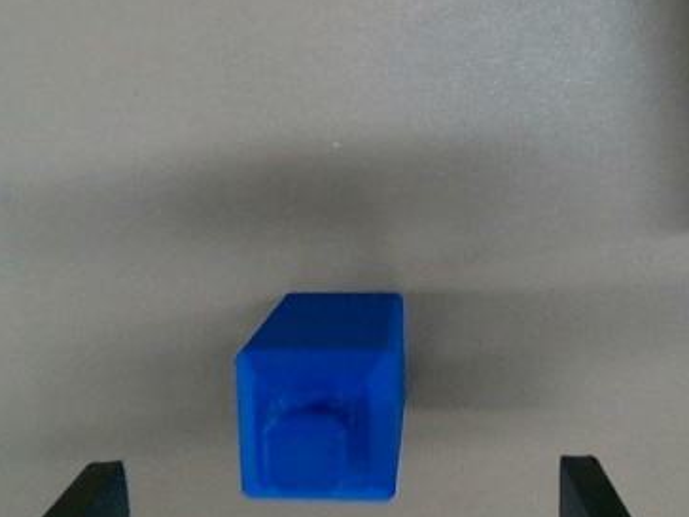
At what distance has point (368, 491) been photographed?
21.8 cm

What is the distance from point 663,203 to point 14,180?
0.806 ft

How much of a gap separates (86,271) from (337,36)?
13.3 cm

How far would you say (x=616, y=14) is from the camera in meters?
0.25

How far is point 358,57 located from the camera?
0.866 feet

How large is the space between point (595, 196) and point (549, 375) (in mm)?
71

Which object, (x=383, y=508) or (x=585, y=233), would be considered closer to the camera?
(x=585, y=233)

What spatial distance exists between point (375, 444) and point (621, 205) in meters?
0.13

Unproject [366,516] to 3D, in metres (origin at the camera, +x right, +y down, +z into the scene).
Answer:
(0.009, 0.101, 0.296)

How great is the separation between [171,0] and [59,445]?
0.18m

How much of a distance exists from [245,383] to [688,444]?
17.4 centimetres

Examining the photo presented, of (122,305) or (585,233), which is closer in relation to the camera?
(585,233)

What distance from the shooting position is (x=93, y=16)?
0.893 ft

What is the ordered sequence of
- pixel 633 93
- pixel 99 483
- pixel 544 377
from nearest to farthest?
pixel 99 483 < pixel 633 93 < pixel 544 377

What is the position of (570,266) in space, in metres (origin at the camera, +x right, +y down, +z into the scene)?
(0.085, 0.003, 0.269)

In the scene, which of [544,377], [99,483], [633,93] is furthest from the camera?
[544,377]

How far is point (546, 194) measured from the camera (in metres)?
0.27

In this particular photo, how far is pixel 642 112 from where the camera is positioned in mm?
255

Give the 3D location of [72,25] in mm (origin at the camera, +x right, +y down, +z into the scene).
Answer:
(-101, -87, 274)

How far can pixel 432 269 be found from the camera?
0.903ft

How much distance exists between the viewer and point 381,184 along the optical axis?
272 mm

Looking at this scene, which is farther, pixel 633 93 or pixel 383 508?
pixel 383 508

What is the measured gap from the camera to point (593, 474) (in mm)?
129
